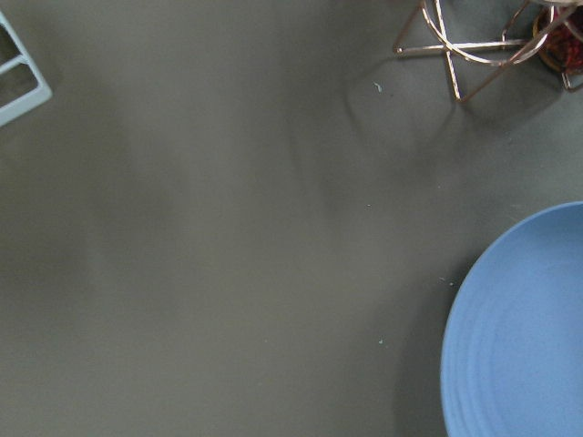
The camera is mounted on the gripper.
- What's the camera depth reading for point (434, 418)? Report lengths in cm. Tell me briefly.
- 27.5 cm.
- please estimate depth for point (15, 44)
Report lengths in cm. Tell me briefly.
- Somewhere near 28.5 cm.
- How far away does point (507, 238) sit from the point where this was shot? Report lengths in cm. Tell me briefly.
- Its depth is about 27.6 cm.
